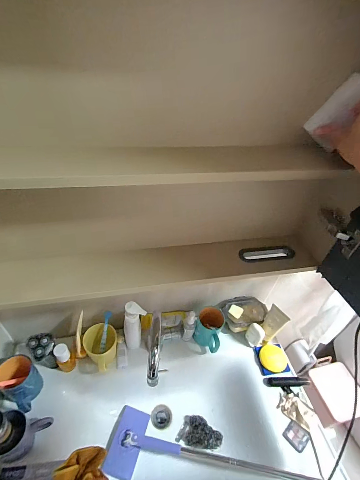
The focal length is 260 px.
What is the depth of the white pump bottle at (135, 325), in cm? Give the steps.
Opposite edges: (136, 302), (133, 350)
Physical size ≈ 12.7 cm
Apparent size = √((136 − 133)² + (350 − 302)²) = 48 px
Depth = focal length × physical size ÷ apparent size = 260 × 12.7 ÷ 48 = 68.8 cm
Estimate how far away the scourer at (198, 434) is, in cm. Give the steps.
Opposite edges: (181, 426), (222, 441)
Physical size ≈ 12.7 cm
Apparent size = √((222 − 181)² + (441 − 426)²) = 44 px
Depth = focal length × physical size ÷ apparent size = 260 × 12.7 ÷ 44 = 75.0 cm
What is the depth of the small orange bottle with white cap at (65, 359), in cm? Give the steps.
Opposite edges: (59, 343), (69, 371)
Physical size ≈ 8.1 cm
Apparent size = √((69 − 59)² + (371 − 343)²) = 30 px
Depth = focal length × physical size ÷ apparent size = 260 × 8.1 ÷ 30 = 70.2 cm
